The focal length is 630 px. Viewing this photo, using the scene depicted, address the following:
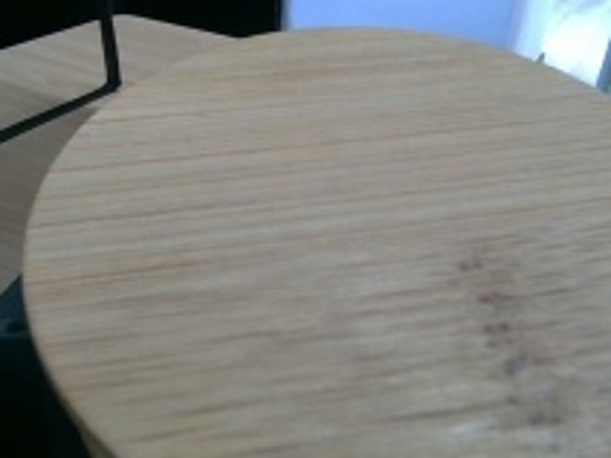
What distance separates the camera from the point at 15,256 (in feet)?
1.129

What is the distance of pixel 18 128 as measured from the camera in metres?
0.468

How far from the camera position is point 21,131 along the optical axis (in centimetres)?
46.9

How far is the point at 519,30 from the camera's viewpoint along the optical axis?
6.131ft

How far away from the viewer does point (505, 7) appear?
1.730 metres

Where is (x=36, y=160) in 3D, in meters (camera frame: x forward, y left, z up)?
(0.436, 0.190, 0.048)

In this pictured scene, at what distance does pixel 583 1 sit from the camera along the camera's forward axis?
3.492 m

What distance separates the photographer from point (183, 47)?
2.132 feet

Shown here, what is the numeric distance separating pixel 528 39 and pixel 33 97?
73.65 inches

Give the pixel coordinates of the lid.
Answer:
(401, 291)

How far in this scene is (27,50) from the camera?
2.046 ft

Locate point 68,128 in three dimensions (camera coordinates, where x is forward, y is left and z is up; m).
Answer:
(0.479, 0.184, 0.077)
